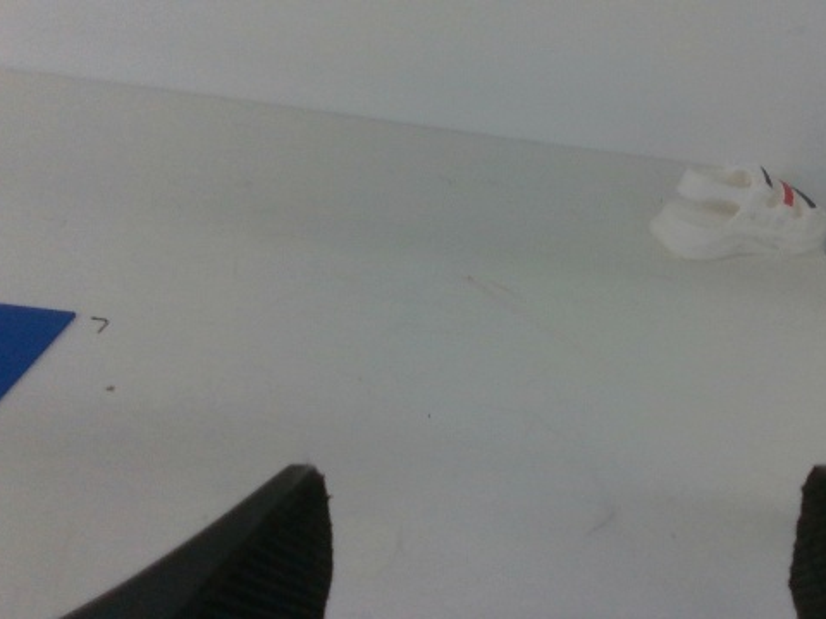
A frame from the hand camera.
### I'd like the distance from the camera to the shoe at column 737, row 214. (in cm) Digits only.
49.2

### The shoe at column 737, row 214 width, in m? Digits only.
0.058

